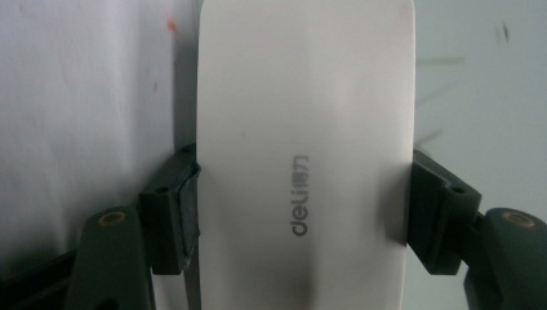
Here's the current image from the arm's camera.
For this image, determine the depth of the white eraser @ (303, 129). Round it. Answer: About 8 cm from the camera.
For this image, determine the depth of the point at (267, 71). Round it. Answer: About 8 cm from the camera.
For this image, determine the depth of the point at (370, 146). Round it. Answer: About 8 cm from the camera.
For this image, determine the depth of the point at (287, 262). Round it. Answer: About 9 cm from the camera.
